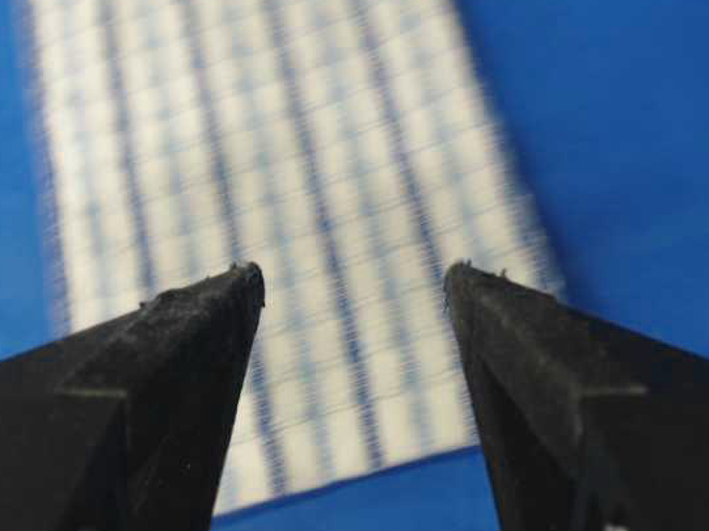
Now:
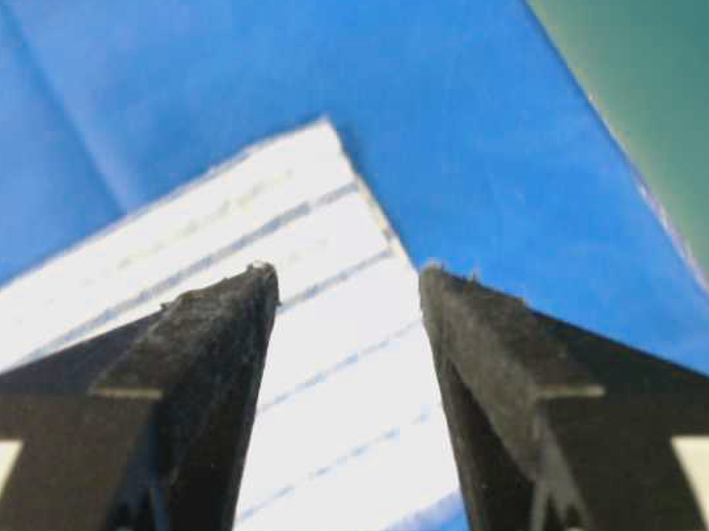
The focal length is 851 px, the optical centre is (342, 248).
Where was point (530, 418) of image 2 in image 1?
on the gripper
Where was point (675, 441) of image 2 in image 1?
on the gripper
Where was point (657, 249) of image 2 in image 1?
out of view
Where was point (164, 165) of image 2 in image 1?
out of view
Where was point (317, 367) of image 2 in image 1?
out of view
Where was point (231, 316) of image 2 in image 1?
on the gripper
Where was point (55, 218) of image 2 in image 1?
out of view
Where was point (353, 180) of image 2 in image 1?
out of view
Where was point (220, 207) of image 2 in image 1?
out of view
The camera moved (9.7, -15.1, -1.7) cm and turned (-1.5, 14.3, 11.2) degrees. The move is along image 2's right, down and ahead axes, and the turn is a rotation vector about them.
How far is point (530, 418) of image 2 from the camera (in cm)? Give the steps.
Match in image 1: it moves with the camera, so can't triangulate
Depth by eye ≈ 9.4 cm
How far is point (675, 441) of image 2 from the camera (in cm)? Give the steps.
Match in image 1: it moves with the camera, so can't triangulate
Depth by eye ≈ 7.7 cm
